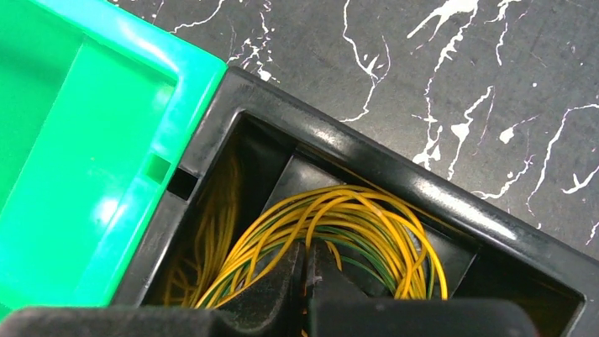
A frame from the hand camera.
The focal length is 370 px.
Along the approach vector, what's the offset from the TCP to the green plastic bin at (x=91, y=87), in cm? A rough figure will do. 8 centimeters or so.
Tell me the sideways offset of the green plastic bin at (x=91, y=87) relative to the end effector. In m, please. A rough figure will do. 0.11 meters to the left, more or less.
